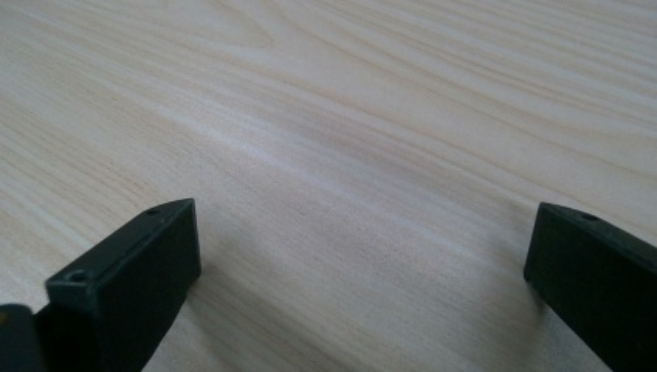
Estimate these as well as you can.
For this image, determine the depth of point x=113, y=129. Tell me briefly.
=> 11.9 cm, roughly.
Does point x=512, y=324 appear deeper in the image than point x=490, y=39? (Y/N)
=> N
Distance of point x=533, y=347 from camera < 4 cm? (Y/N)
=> N
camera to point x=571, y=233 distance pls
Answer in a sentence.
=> I'd say 7.0 cm.
